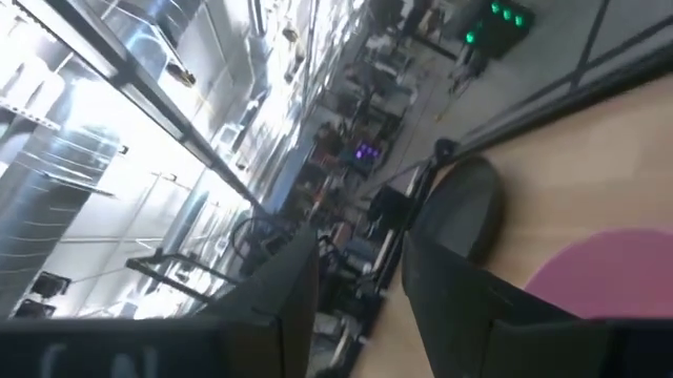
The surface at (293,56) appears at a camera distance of 4.20 metres.
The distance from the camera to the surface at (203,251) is 3.90 metres.
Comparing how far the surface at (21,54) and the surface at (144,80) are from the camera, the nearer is the surface at (21,54).
